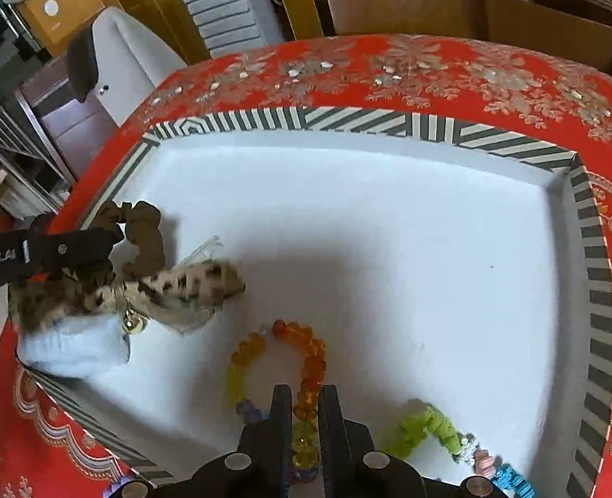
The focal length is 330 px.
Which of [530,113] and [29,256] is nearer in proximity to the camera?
[29,256]

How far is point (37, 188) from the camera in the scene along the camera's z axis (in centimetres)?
160.1

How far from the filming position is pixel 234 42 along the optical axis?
84.5 centimetres

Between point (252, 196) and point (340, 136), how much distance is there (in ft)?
0.236

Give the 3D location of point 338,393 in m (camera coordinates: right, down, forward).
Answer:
(0.015, 0.063, 0.137)

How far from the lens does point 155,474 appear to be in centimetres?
11.3

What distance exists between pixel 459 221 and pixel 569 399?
0.111 meters

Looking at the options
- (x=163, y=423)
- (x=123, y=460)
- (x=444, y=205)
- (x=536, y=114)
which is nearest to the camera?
(x=123, y=460)

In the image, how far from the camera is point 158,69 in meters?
0.621

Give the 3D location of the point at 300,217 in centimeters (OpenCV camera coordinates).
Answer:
(-0.3, -1.9, 20.1)

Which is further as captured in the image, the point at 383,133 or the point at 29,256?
the point at 383,133

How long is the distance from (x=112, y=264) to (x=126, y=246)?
0.028m

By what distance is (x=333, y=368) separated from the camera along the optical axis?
14.5 cm

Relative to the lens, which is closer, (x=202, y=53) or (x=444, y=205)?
(x=444, y=205)

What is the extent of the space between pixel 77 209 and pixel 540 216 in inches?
16.14

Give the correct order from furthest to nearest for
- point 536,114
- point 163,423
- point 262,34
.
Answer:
1. point 262,34
2. point 536,114
3. point 163,423

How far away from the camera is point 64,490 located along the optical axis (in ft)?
0.433

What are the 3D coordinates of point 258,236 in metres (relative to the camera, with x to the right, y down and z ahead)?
(-0.028, -0.008, 0.201)

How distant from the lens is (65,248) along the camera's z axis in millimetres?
136

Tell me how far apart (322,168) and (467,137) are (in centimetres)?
9.7

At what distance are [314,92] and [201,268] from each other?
0.722 ft

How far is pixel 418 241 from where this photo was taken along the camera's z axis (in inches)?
6.83

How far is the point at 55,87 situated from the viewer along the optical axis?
610mm
